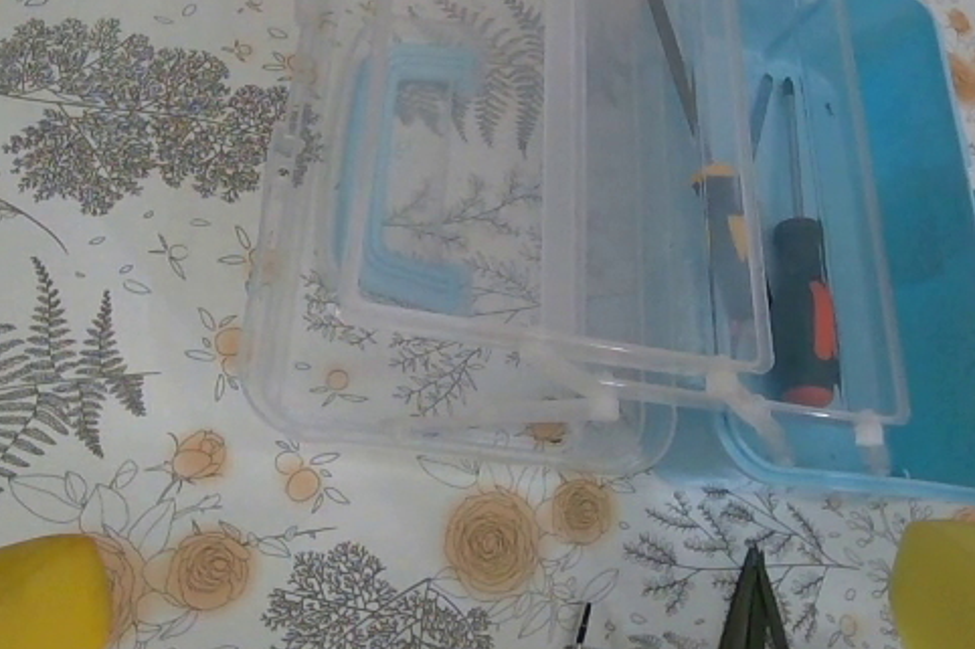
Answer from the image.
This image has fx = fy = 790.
fingertips to the blue box located at column 933, row 199 under 7 inches? no
